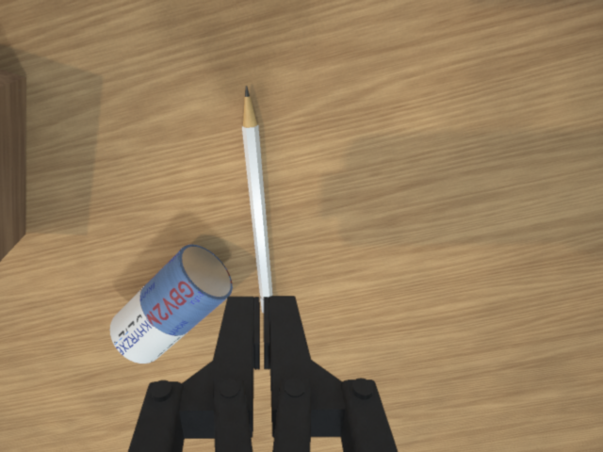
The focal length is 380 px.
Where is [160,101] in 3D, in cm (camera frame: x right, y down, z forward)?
(-5.9, -5.2, 15.3)

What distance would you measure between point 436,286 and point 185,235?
14.3 centimetres

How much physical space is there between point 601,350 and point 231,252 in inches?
9.89

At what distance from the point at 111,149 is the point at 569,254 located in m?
0.24

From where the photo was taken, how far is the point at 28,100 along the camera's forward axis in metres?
0.15

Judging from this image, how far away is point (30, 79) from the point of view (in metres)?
0.14

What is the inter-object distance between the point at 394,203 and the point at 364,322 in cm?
8.2

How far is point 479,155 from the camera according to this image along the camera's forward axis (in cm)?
18.3

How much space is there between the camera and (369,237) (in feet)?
0.66

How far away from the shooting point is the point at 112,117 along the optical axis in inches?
6.05

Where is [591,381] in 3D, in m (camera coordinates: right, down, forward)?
(0.200, 0.109, 0.287)

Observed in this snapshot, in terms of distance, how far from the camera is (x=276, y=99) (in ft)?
0.52

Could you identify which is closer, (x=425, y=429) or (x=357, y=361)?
(x=357, y=361)

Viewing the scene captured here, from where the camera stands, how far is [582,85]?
0.560 ft

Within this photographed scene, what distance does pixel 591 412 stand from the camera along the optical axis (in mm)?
309
